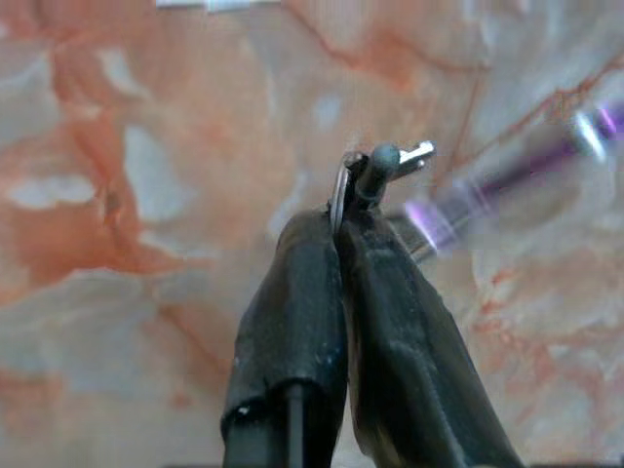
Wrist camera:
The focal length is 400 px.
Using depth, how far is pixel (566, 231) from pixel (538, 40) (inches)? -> 4.7 in.
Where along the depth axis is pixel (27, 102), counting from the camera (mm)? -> 118 mm.
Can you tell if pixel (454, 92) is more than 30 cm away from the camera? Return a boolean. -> False
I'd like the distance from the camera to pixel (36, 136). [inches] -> 4.8 in.
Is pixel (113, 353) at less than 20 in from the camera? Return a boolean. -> True
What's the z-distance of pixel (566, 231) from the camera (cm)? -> 23.4 cm.
